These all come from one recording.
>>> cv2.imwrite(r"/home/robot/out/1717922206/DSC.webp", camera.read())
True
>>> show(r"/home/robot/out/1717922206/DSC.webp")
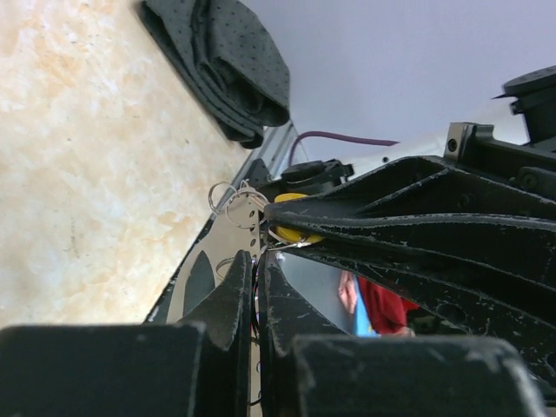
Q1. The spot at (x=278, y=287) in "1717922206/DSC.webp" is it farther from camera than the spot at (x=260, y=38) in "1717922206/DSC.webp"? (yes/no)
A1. no

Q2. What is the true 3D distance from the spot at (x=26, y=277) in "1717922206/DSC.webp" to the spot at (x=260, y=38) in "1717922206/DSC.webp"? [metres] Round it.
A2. around 0.46m

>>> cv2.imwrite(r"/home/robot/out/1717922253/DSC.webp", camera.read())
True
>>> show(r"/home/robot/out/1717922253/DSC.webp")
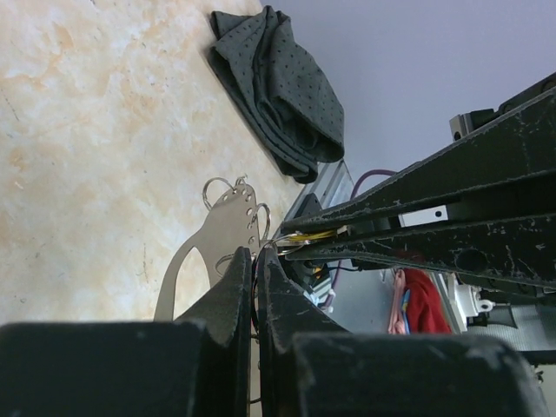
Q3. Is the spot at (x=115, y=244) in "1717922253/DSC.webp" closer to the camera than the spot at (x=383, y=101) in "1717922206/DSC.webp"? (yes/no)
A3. yes

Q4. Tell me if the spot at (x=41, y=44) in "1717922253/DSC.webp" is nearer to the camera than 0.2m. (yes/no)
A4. no

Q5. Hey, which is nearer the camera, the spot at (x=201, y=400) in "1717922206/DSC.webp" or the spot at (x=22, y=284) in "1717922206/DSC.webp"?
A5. the spot at (x=201, y=400) in "1717922206/DSC.webp"

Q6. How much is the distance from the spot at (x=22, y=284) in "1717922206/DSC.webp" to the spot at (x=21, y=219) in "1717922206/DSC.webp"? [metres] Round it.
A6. around 0.04m

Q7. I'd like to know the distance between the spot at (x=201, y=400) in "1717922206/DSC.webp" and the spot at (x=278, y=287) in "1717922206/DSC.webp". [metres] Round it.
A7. around 0.07m

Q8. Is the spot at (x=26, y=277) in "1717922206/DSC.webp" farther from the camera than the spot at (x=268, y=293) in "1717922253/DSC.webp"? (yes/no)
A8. yes

